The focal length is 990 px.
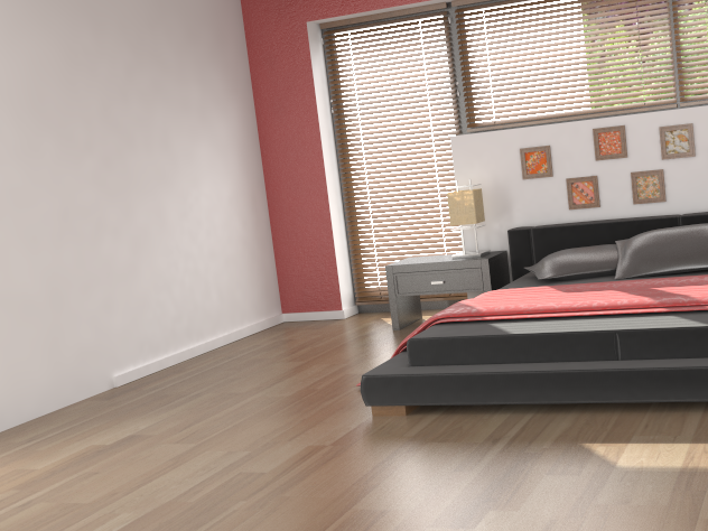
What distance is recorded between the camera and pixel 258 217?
719 cm

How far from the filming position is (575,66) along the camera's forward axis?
6.44 meters

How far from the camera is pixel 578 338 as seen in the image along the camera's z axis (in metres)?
4.00

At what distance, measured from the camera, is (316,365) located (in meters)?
5.59

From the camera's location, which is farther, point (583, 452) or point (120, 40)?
point (120, 40)

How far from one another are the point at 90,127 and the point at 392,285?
80.7 inches

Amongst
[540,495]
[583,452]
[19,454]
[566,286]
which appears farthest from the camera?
[566,286]

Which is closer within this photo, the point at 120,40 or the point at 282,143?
the point at 120,40

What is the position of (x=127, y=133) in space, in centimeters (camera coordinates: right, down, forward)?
(-132, -77, 596)

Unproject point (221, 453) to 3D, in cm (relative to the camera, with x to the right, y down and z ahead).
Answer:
(-53, 76, 405)

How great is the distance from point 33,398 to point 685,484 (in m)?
3.42

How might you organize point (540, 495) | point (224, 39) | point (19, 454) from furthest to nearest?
point (224, 39), point (19, 454), point (540, 495)

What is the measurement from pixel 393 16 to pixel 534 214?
1.72 metres

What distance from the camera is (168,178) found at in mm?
6289

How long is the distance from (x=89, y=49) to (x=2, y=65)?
2.20 ft

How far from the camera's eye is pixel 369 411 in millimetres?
4401

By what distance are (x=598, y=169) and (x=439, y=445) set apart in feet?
9.74

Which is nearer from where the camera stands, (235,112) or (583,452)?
(583,452)

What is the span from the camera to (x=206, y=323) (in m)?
6.55

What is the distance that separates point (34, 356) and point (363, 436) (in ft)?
6.70

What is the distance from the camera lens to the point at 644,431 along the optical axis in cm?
356

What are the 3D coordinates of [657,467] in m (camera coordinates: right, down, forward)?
(0.99, 0.66, 3.16)

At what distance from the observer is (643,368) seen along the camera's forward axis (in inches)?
148
